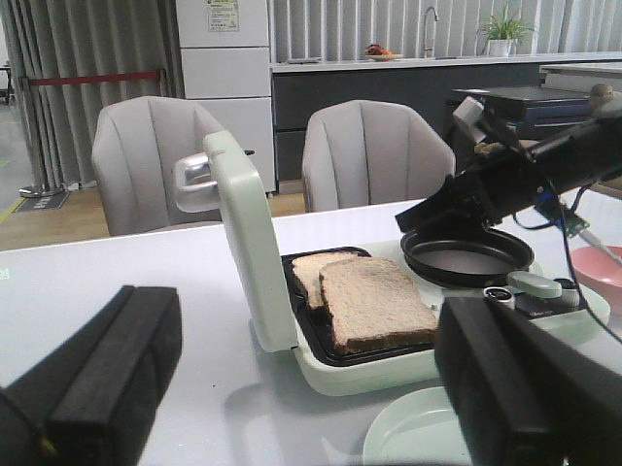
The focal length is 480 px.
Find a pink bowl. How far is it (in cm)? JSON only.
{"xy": [605, 272], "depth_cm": 66.7}
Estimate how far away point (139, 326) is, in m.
0.12
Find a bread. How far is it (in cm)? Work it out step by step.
Pixel: (372, 300)
Edges: (328, 309), (418, 296)
Apparent span = sqrt((418 - 328)**2 + (309 - 296)**2) = 91 px
Real span ~ 9.7 cm
Distance = focal length * real span / apparent span = 480 * 9.7 / 91 = 51.2 cm
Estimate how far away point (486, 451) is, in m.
0.09
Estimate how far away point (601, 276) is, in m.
0.66
